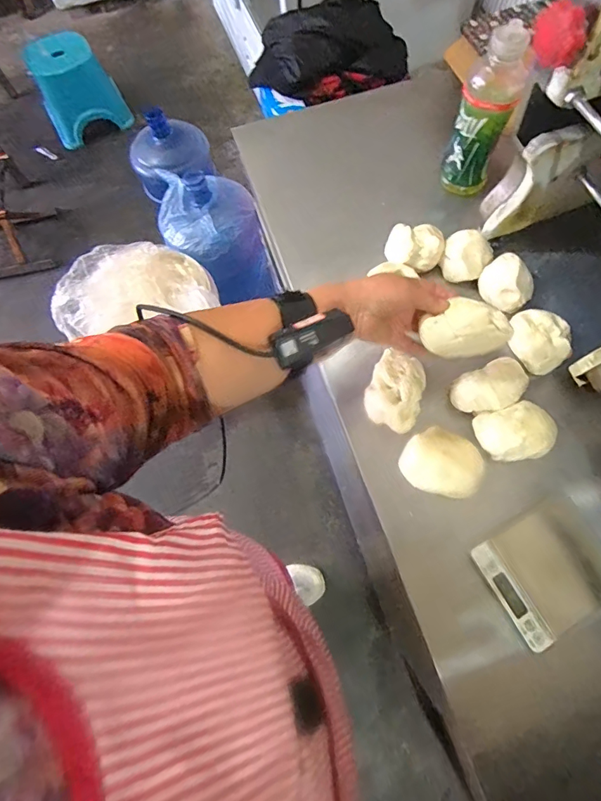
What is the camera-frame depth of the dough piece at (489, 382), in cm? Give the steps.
Edges: (453, 406), (525, 370)
Real span across the view ≈ 9.6 cm
Apparent span = √((525 - 453)² + (406 - 370)²) = 80 px
Focal length ≈ 450 px
Depth = focal length × real span / apparent span = 450 × 9.6 / 80 = 54.0 cm
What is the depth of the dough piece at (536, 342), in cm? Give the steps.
Edges: (540, 309), (540, 376)
Real span across the view ≈ 8.3 cm
Apparent span = 376 - 309 = 67 px
Depth = focal length × real span / apparent span = 450 × 8.3 / 67 = 55.7 cm
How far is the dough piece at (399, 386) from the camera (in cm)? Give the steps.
Edges: (411, 356), (383, 426)
Real span across the view ≈ 9.0 cm
Apparent span = √((411 - 383)² + (426 - 356)²) = 75 px
Depth = focal length × real span / apparent span = 450 × 9.0 / 75 = 54.0 cm
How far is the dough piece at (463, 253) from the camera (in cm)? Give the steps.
Edges: (466, 229), (466, 283)
Real span across the view ≈ 7.1 cm
Apparent span = 283 - 229 = 54 px
Depth = focal length × real span / apparent span = 450 × 7.1 / 54 = 59.2 cm
